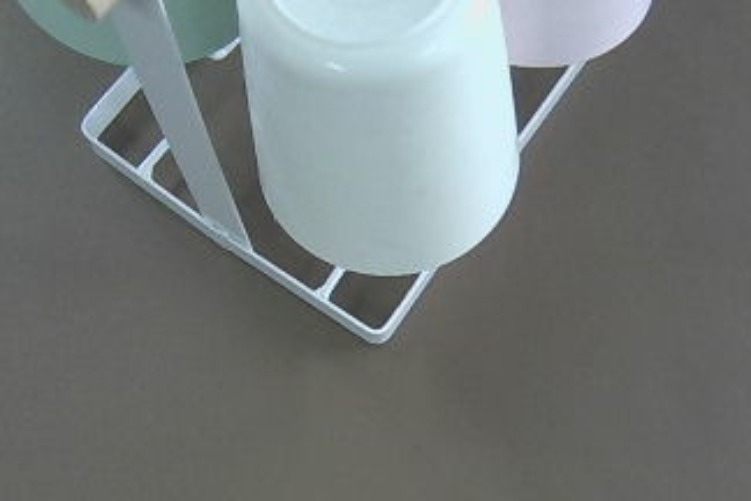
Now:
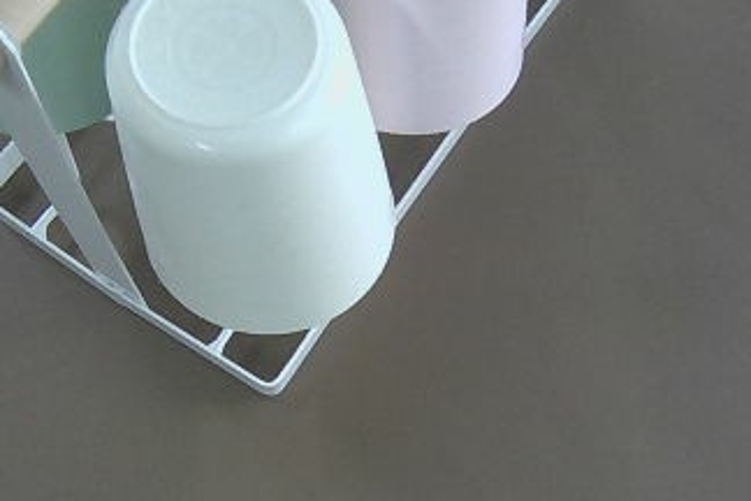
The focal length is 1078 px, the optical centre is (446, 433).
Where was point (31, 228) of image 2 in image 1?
[136, 169]
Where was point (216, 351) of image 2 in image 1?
[323, 296]
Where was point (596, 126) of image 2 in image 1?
[718, 67]
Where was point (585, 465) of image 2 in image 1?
[701, 421]
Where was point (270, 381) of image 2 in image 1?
[377, 328]
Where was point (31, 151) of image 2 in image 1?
[150, 76]
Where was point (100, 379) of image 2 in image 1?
[205, 324]
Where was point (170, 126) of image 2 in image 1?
[304, 44]
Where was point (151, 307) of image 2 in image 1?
[258, 249]
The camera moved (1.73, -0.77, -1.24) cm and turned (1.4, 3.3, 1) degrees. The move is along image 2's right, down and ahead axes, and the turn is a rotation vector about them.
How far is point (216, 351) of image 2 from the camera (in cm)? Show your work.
In image 1: (323, 296)
Lens distortion: small
Corrected for the turn = (323, 296) rotated by (-1.4, -3.3, -1) degrees = (258, 324)
Disparity in x = 258 - 216 = 42 px
Pixels from centre = 258 - 446 = -188 px
Depth = (focal length × move right - pixels from centre × move ahead) / disparity = (1078 × 1.73 - (-188) × (-1.24)) / 42 = (1864.94 - 233.12) / 42 = 1631.82 / 42 = 38.9 cm
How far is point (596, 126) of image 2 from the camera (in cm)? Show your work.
In image 1: (718, 67)
Lens distortion: small
Corrected for the turn = (718, 67) rotated by (-1.4, -3.3, -1) degrees = (645, 96)
Disparity in x = 645 - 596 = 49 px
Pixels from centre = 645 - 446 = 199 px
Depth = (focal length × move right - pixels from centre × move ahead) / disparity = (1078 × 1.73 - 199 × (-1.24)) / 49 = (1864.94 - (-246.76)) / 49 = 2111.7 / 49 = 43.1 cm
